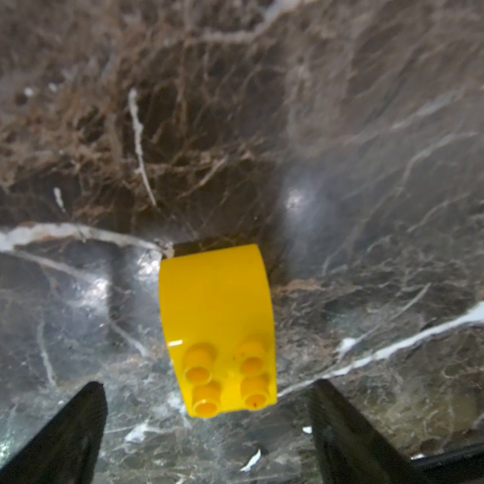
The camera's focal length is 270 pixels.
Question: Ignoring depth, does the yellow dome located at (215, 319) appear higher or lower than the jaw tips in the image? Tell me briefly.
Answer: In the image, the yellow dome located at (215, 319) appears higher than the jaw tips.

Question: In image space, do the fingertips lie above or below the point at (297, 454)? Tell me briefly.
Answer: In the picture, the fingertips are above the point at (297, 454).

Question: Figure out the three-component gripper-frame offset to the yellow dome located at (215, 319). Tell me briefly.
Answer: It's 0.2 cm right, 3.5 cm up and 0.3 cm back.

